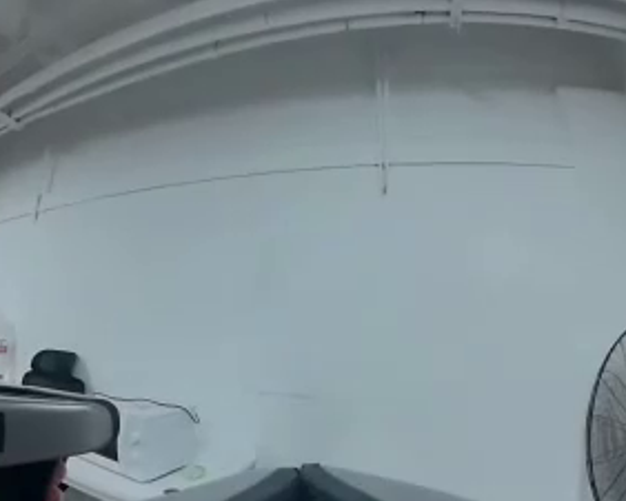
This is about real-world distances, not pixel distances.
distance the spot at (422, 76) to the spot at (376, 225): 0.89m
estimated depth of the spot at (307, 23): 1.49m
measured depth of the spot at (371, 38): 1.86m
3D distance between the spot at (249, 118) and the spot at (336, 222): 0.83m
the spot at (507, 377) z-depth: 1.23m
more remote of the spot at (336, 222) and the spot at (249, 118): the spot at (249, 118)
